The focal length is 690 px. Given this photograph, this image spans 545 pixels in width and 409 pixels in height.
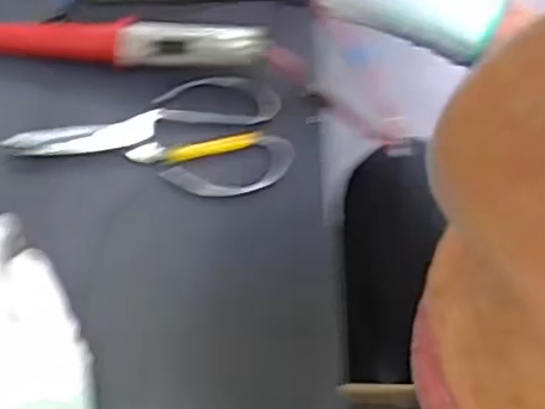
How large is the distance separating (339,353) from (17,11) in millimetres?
410

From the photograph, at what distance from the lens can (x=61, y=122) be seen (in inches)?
21.13

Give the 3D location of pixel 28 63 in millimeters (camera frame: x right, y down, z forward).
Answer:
(-200, -116, 537)

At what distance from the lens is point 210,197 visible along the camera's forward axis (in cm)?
50.2

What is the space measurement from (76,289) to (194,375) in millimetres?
96

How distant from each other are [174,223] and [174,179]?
3.9 cm

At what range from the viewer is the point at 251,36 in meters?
0.546

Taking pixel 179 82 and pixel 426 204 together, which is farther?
pixel 426 204

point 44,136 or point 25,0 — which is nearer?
point 44,136

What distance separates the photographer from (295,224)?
0.498 metres

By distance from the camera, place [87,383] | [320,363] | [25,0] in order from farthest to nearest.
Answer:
[25,0], [320,363], [87,383]

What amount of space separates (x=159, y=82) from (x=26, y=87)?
108 mm

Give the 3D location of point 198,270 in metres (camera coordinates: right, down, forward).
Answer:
(-0.052, 0.044, 0.470)

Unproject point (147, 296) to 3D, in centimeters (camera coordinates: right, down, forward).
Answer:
(-8.5, 6.1, 45.8)

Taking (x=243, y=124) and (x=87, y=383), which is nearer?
(x=87, y=383)

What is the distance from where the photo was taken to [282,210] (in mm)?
505

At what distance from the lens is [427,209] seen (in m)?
0.779

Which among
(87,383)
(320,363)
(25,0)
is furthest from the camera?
(25,0)

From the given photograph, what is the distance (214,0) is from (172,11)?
1.51 inches

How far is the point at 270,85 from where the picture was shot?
56.7 cm

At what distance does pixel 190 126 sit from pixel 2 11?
22.8 cm

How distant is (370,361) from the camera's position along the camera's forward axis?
0.780 metres

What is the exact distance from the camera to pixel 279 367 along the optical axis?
464 millimetres
